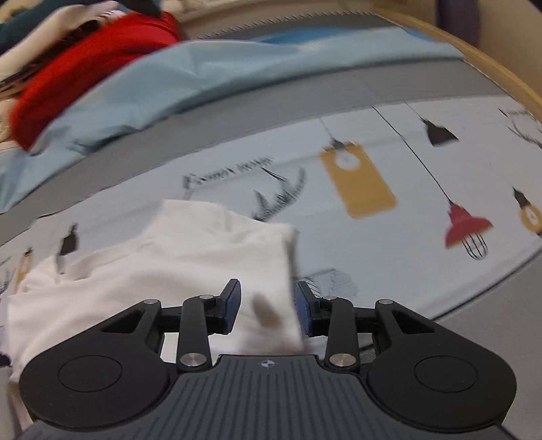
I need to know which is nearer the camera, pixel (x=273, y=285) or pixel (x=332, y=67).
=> pixel (x=273, y=285)
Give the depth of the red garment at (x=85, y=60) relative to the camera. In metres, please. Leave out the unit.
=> 0.374
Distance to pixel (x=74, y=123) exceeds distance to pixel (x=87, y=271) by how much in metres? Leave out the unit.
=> 0.159
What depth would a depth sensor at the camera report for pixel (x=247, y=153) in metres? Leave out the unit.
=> 0.344
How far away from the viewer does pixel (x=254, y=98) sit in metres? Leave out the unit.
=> 0.427
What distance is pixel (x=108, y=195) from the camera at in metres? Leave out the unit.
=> 0.369
